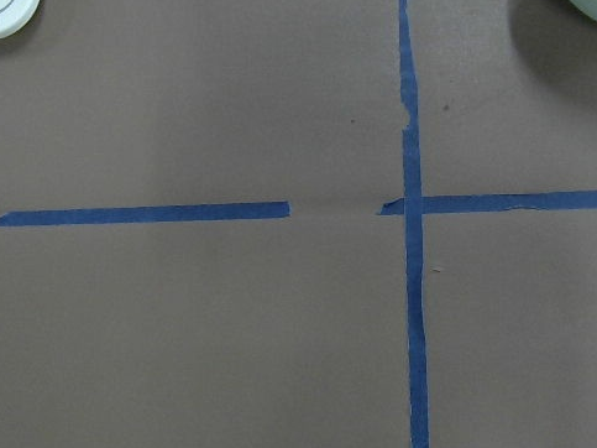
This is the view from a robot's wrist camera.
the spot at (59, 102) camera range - 38 cm.
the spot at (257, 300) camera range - 34 cm.
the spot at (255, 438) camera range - 33 cm.
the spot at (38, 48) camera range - 38 cm.
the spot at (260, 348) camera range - 33 cm.
